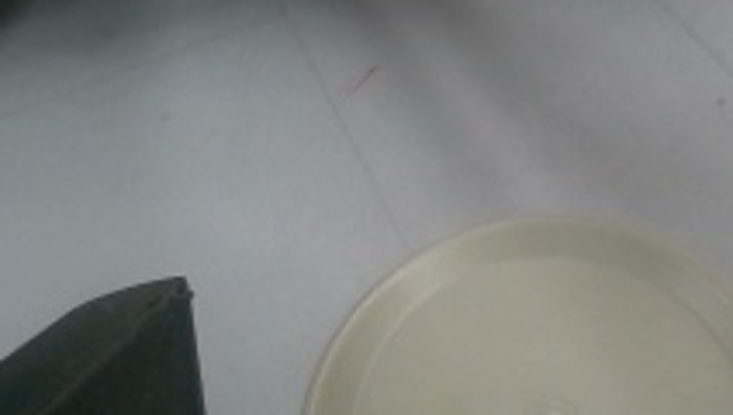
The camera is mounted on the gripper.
1. How far away from the viewer does the spot at pixel (x=350, y=29) sit in inches?
8.5 inches
2. I'd like the distance from the camera to the spot at pixel (x=385, y=157). [inches]
7.2 inches
3. Locate the white table with one point.
(x=534, y=67)
